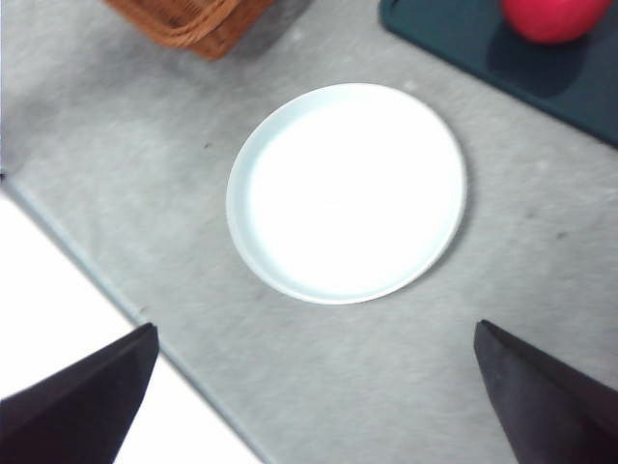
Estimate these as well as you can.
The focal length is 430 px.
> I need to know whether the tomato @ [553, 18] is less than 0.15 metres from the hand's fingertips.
No
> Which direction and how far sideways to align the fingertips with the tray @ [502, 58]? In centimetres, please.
My estimate is 15.1 centimetres right.
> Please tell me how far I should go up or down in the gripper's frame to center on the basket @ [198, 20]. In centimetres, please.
The gripper should go 10.4 centimetres up.
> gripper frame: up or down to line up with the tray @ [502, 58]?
For pointing at the tray @ [502, 58], the required vertical shift in gripper coordinates is up.
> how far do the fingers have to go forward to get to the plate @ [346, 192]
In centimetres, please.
It's 23.6 centimetres.
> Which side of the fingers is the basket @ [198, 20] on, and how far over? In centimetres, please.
Maybe 10.1 centimetres left.
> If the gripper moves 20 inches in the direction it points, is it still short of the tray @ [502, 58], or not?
No
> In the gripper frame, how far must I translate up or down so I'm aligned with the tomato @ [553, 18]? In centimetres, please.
Shift 10.1 centimetres up.
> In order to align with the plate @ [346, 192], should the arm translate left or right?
That's right.
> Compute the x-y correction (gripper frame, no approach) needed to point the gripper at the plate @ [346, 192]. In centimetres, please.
Move the gripper 2.4 centimetres right and 2.7 centimetres down.
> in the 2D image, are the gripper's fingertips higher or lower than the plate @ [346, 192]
The gripper's fingertips are lower in the 2D image.
